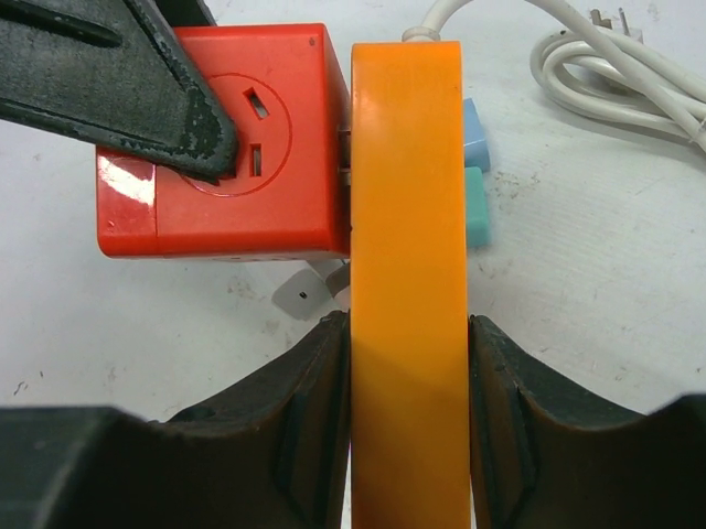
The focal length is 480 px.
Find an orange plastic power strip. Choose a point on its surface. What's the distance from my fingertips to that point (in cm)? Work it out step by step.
Where the fingertips would meet: at (407, 322), depth: about 14.9 cm
Orange plastic power strip: at (406, 193), depth: about 12.8 cm
Forward = object depth - fingertip depth = 12.8 - 14.9 = -2.1 cm
Right of the fingertips: about 0.0 cm
Down from the fingertips: about -3.7 cm
Distance = sqrt(forward^2 + right^2 + down^2) = sqrt((-2.1)^2 + 0.0^2 + (-3.7)^2) = 4.3 cm
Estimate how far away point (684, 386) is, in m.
0.229
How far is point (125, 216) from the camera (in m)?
0.119
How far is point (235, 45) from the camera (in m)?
0.121
